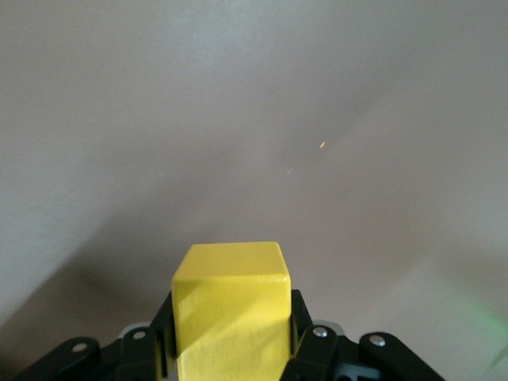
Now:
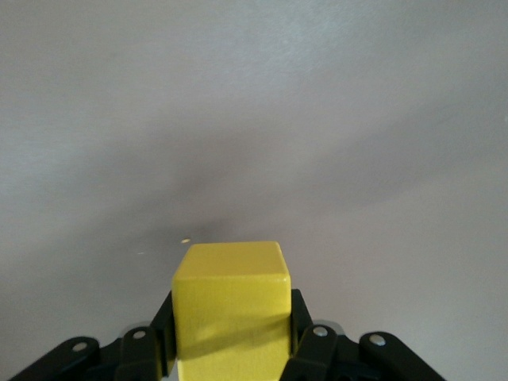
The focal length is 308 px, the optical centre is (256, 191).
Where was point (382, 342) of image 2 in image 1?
on the gripper
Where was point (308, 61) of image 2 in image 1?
out of view
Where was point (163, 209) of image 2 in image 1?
[300, 123]
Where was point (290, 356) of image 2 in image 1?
moved
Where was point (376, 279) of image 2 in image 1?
[480, 121]
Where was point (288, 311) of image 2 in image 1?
moved
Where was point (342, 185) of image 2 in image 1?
[433, 46]
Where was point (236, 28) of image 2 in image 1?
out of view
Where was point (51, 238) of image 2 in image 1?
[216, 186]
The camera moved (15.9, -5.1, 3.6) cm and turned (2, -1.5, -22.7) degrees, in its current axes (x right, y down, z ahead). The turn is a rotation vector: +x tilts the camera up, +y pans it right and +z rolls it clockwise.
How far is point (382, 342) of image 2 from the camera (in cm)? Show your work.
In image 1: it moves with the camera, so can't triangulate
Estimated depth ≈ 10.4 cm
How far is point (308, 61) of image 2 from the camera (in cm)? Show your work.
In image 1: out of view, so can't triangulate
Estimated depth ≈ 24.8 cm
